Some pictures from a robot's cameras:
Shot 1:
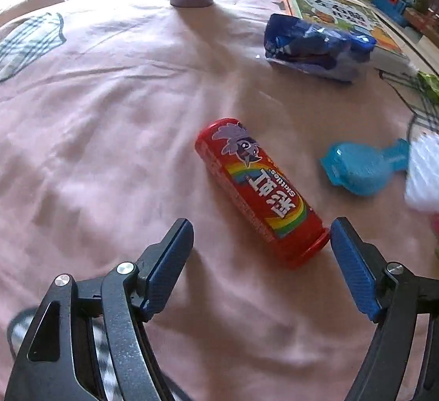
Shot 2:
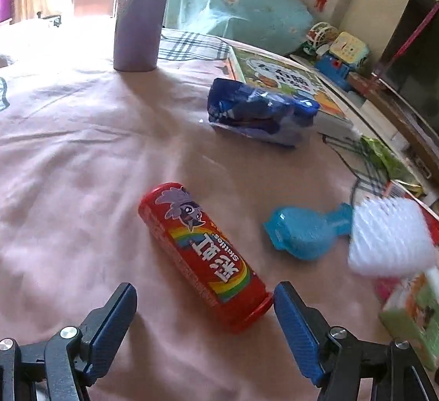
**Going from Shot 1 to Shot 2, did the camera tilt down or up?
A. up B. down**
A

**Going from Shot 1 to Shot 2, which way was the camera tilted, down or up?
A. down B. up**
B

